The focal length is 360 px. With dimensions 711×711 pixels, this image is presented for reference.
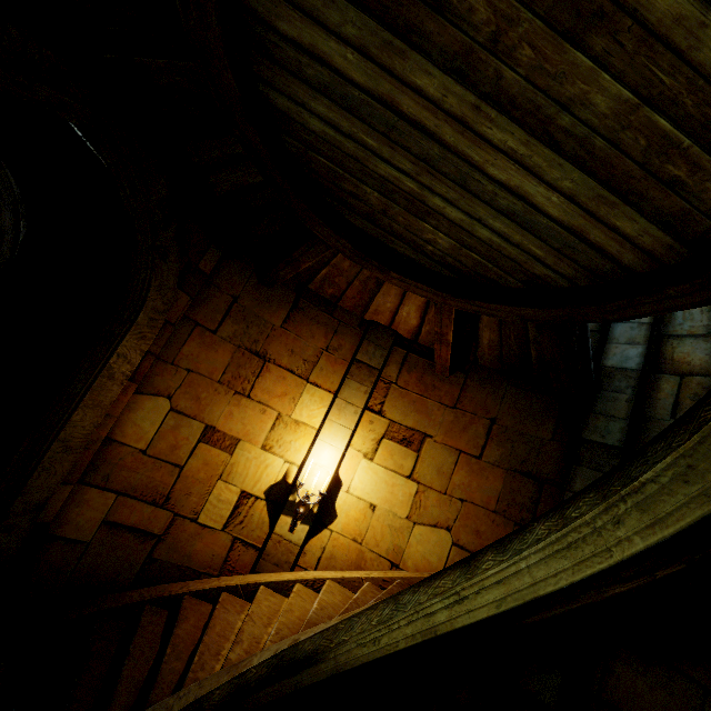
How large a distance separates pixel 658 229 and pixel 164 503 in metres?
6.12

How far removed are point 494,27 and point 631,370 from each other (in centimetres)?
474

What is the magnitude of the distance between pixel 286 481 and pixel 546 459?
3855mm

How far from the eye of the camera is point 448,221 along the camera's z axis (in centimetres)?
290

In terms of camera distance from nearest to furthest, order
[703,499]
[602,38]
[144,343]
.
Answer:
[602,38] < [703,499] < [144,343]

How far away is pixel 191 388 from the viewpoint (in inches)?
207

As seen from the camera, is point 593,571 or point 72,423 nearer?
point 593,571

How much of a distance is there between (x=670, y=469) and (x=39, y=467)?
227 inches

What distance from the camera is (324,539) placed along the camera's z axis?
542 centimetres

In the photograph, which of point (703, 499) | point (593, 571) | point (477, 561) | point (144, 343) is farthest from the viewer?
point (144, 343)

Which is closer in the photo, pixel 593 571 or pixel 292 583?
pixel 593 571

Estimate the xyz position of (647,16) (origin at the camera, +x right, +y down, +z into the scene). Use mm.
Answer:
(1154, -1343, 1406)

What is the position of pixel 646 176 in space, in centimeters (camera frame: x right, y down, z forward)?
(159, -98, 194)

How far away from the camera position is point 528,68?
68.1 inches

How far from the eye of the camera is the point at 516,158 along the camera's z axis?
2166mm

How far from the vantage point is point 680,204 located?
200 centimetres

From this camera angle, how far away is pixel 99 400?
4.41m

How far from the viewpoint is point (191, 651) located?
3.77 meters

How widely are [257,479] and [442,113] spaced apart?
17.1 ft

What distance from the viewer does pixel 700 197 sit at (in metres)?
1.92

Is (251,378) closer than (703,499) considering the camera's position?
No

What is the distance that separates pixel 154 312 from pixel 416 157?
3.89 meters

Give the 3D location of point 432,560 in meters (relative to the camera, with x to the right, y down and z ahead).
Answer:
(1.10, 2.93, 5.07)
